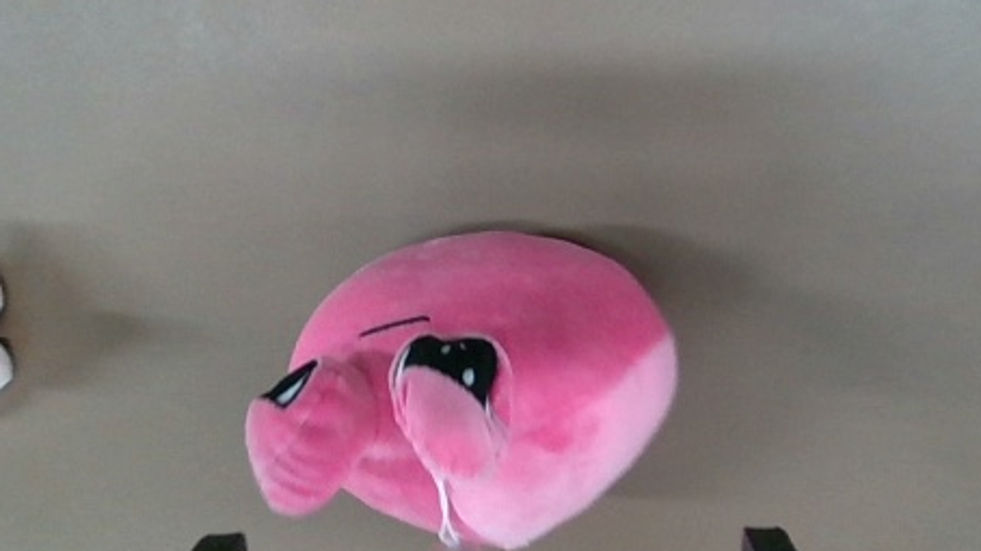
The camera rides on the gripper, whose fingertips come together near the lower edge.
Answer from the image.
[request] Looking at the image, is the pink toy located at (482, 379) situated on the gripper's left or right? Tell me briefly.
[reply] Pretty sure it's left.
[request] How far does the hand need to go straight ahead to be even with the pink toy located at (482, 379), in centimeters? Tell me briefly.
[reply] About 13.9cm, forward only.
